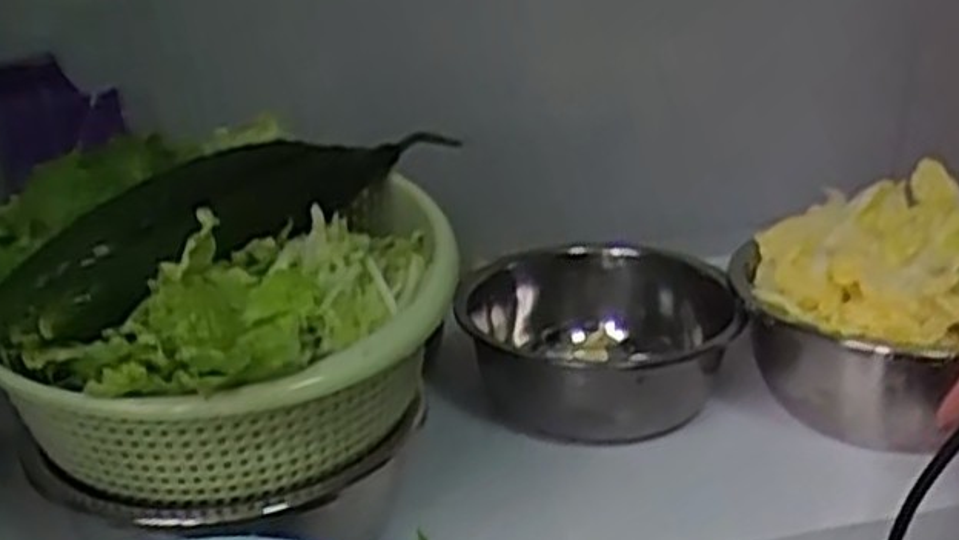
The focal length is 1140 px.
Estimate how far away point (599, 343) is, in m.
0.799
